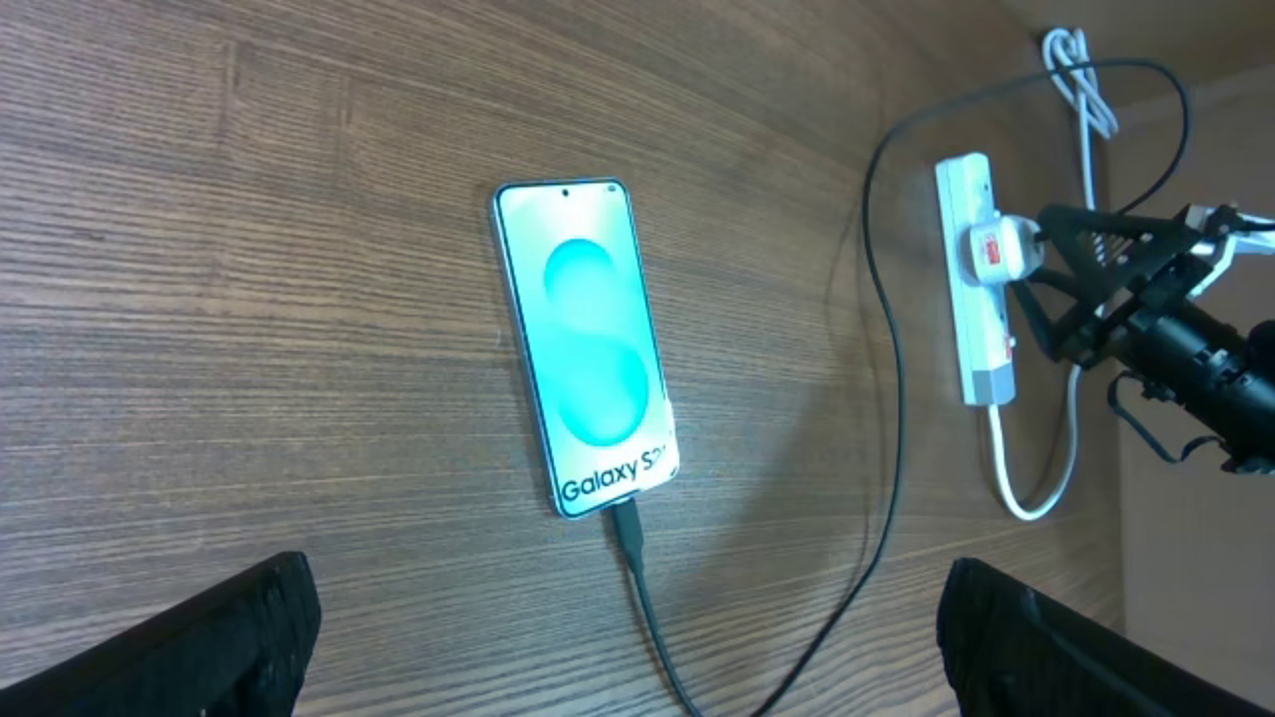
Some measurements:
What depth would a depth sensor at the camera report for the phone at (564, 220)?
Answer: 28.3 cm.
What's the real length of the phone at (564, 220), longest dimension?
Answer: 14.4 cm.
